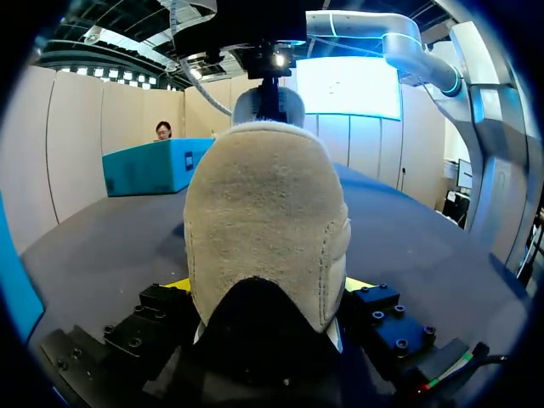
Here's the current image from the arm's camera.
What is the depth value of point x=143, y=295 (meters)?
approx. 0.067 meters
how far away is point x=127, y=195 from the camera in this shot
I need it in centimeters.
approx. 41.6 centimeters
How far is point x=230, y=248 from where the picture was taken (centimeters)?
approx. 7.0 centimeters
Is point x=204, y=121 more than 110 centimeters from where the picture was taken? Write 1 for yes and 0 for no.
1
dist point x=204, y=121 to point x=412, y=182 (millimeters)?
approx. 3155 millimeters
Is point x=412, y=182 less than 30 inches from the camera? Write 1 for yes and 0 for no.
0
